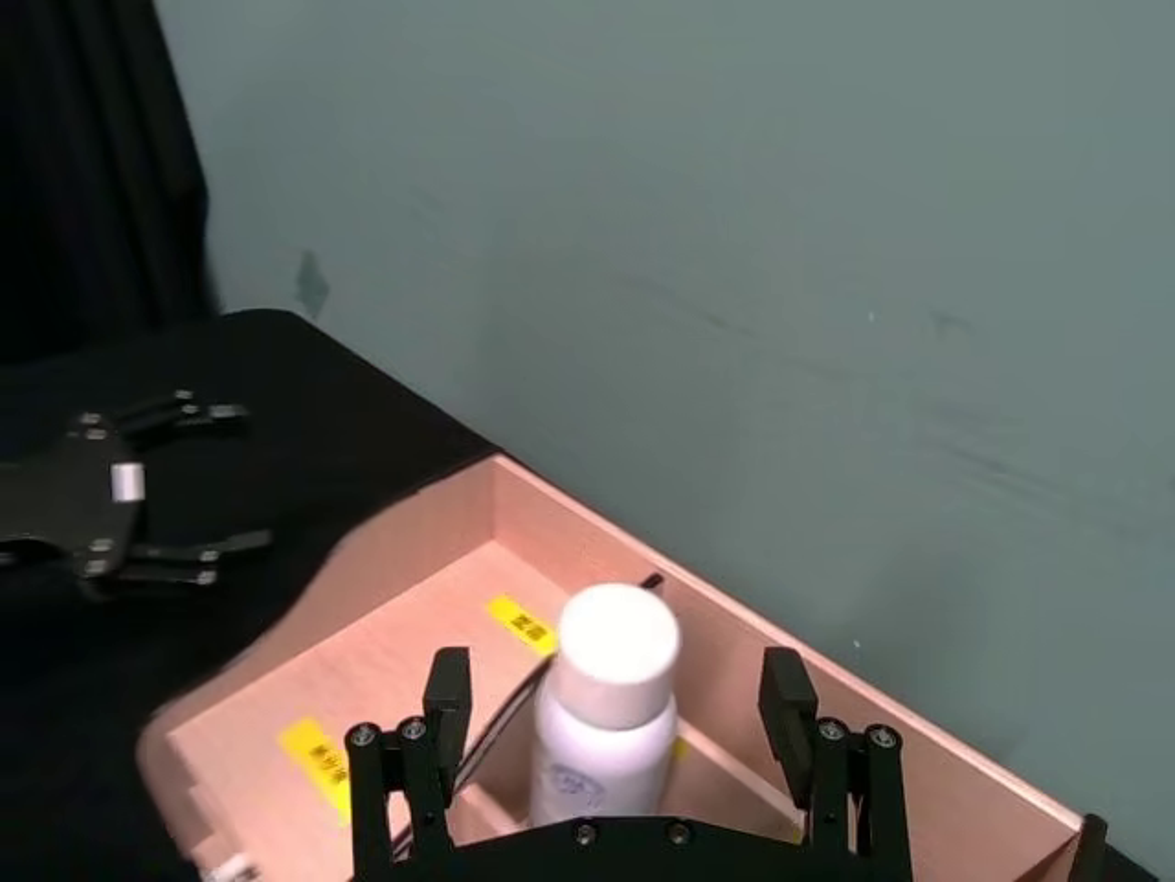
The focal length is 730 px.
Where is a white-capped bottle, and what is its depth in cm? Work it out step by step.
Location: (606, 708)
Opposite edges: (536, 701), (674, 710)
Size in the image = √((674 − 536)² + (710 − 701)²) = 138 px
Real size ≈ 4.1 cm
Distance = focal length × real size / size in the image = 730 × 4.1 / 138 = 21.7 cm
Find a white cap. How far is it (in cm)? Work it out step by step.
Location: (617, 629)
Opposite edges: (605, 726), (626, 584)
Size in the image = √((626 − 605)² + (726 − 584)²) = 144 px
Real size ≈ 4.0 cm
Distance = focal length × real size / size in the image = 730 × 4.0 / 144 = 20.3 cm
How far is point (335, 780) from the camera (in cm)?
27.0
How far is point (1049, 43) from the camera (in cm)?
27.2
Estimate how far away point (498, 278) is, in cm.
54.5
